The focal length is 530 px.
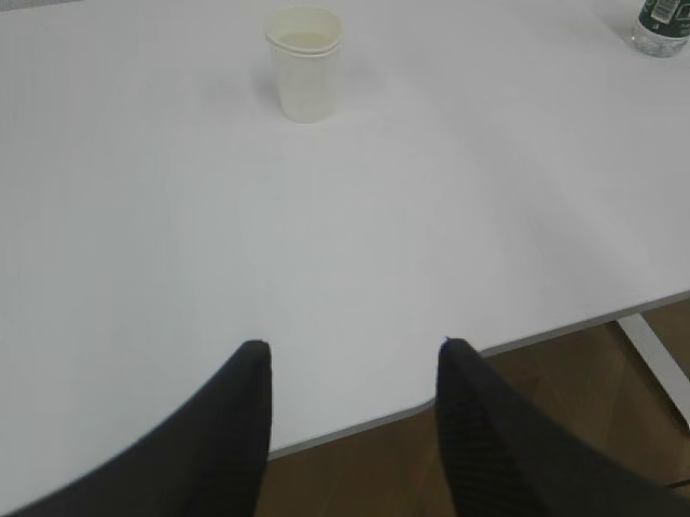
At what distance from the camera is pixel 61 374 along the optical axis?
36.6 centimetres

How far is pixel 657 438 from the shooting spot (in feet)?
3.584

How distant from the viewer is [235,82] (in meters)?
0.575

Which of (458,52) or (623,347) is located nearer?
(458,52)

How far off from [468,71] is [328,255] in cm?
29.8

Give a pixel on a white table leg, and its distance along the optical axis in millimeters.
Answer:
[658, 362], 1182 millimeters

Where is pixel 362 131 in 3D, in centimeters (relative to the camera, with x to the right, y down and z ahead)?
(1.8, -10.9, 52.7)

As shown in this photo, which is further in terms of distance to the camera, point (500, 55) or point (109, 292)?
point (500, 55)

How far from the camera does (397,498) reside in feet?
3.293

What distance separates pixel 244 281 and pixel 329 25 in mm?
260

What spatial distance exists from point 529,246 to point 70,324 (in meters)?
0.362

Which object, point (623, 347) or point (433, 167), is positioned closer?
point (433, 167)

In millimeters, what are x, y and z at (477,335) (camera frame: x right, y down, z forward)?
(97, 69, 390)

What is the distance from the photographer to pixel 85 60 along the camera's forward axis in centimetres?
59.2

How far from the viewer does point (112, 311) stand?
1.302 feet

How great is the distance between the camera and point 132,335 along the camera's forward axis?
385 mm

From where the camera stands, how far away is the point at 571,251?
43.9cm

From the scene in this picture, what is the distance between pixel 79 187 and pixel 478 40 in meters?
0.464
